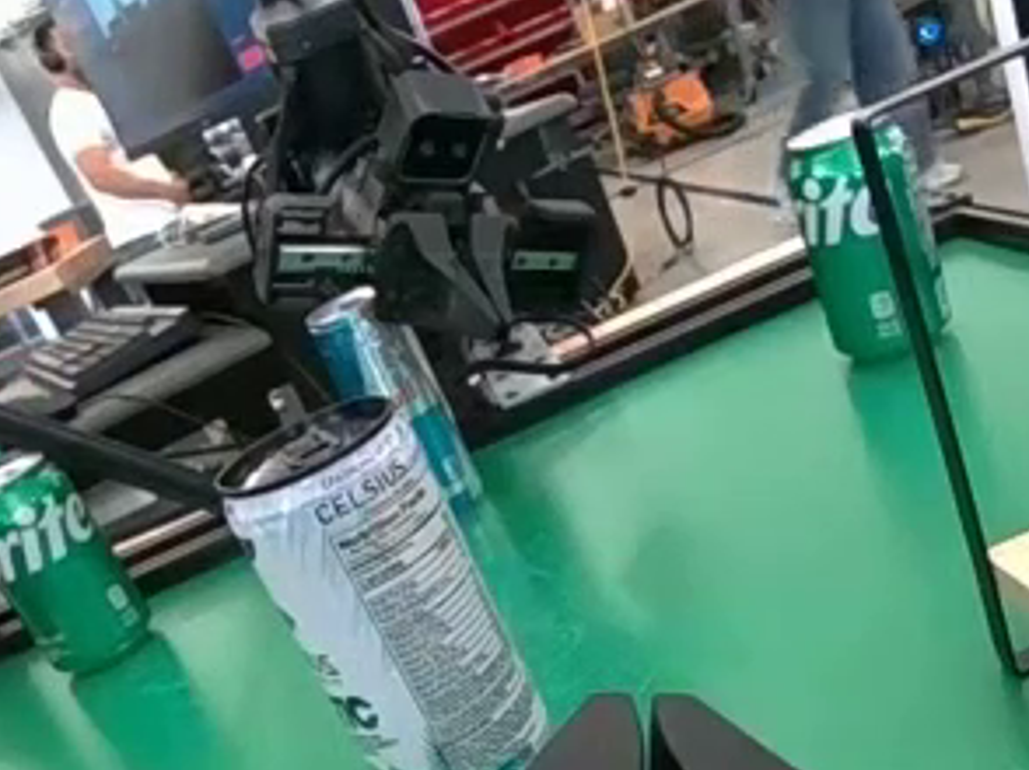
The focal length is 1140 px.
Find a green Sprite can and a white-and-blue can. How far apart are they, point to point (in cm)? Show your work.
Green Sprite can: pixel (862, 309), depth ~ 60.9 cm
White-and-blue can: pixel (372, 351), depth ~ 62.9 cm
Difference across the image ~ 26.7 cm
Depth difference = 62.9 - 60.9 = 2.0 cm
Total distance = sqrt(difference across the image**2 + depth difference**2) = sqrt(26.7**2 + 2.0**2) = 26.8 cm
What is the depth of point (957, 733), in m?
0.348
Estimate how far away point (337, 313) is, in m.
0.623
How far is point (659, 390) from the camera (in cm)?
73.4
